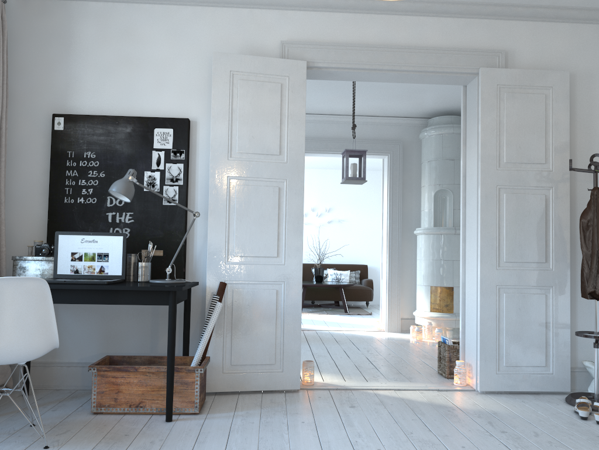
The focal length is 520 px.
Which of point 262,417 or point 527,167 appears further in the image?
point 527,167

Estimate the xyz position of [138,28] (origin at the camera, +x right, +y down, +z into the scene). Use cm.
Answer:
(-116, -149, 375)

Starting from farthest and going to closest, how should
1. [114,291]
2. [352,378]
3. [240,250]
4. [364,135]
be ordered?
[364,135] → [352,378] → [240,250] → [114,291]

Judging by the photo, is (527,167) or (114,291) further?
(527,167)

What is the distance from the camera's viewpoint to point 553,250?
3745 millimetres

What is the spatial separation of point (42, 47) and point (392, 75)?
254cm

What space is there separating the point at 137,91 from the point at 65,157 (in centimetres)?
68

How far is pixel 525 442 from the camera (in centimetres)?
271

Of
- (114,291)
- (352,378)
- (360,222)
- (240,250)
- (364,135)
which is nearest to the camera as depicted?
(114,291)

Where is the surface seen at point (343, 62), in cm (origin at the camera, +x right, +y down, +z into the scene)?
(32, -125, 377)

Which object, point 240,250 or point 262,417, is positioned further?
point 240,250

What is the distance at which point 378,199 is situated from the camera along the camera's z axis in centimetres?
1088

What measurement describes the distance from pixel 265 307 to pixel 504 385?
1.78m

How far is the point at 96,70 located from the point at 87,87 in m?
0.14

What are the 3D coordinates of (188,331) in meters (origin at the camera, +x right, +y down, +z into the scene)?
(-0.74, 0.64, 3.46)

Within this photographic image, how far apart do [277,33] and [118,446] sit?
2.90 m

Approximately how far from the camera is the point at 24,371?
3390mm

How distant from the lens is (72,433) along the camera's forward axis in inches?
106

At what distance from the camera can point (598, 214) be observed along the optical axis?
341 cm

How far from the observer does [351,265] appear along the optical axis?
10568mm

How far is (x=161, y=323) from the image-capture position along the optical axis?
3660 millimetres

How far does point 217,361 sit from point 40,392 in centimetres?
121

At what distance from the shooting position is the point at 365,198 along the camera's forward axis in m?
10.9
